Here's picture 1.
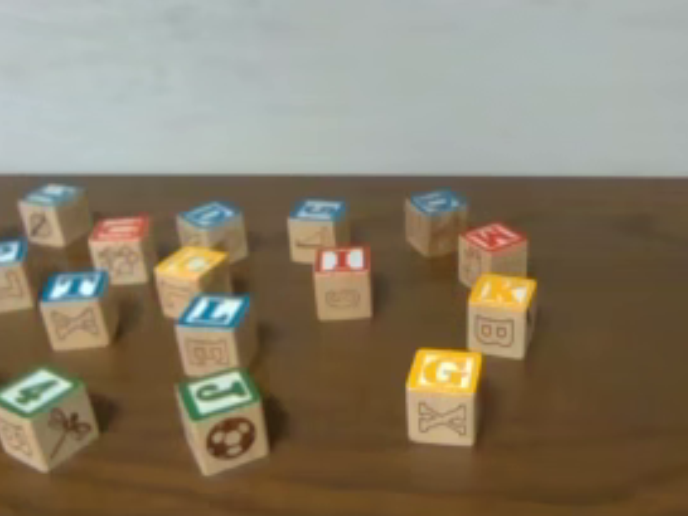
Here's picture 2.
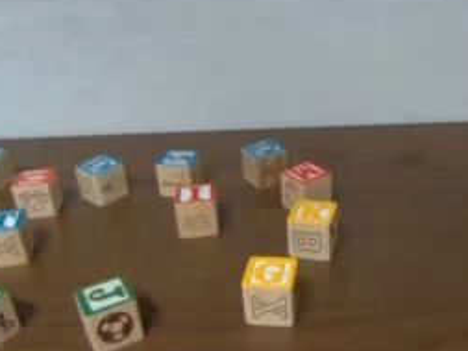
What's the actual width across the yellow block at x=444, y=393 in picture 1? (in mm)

About 31 millimetres

